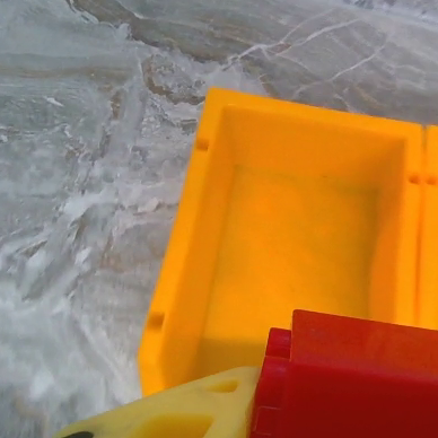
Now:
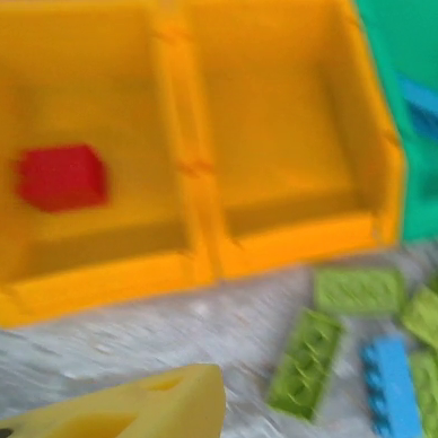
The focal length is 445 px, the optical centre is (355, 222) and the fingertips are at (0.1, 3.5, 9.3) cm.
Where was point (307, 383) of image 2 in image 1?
out of view
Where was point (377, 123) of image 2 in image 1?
out of view
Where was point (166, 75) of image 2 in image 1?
[406, 206]
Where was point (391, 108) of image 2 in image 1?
out of view
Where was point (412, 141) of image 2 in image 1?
out of view
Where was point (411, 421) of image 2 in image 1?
out of view
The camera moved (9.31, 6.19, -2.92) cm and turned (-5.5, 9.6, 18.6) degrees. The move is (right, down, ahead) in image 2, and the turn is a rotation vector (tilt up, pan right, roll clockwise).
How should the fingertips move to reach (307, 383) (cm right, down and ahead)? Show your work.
In image 1: out of view, so can't triangulate
Estimated depth ≈ 27.5 cm
Right of the camera = (x - centre x) · depth / focal length = (307 - 355) · 27.5 / 445 = -3.0 cm
Down from the camera = (y - centre y) · depth / focal length = (383 - 222) · 27.5 / 445 = 9.9 cm
From the fingertips = (right, down, depth) - fingertips = (-3.0, 9.9, 27.5) - (0.1, 3.5, 9.3) = (-3.1, 6.4, 18.2) cm
Between the fingers? no
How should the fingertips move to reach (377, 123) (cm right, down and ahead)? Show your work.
In image 1: out of view, so can't triangulate
Estimated depth ≈ 27.8 cm
Right of the camera = (x - centre x) · depth / focal length = (377 - 355) · 27.8 / 445 = 1.4 cm
Down from the camera = (y - centre y) · depth / focal length = (123 - 222) · 27.8 / 445 = -6.2 cm
From the fingertips = (right, down, depth) - fingertips = (1.4, -6.2, 27.8) - (0.1, 3.5, 9.3) = (1.3, -9.7, 18.5) cm
Between the fingers? no
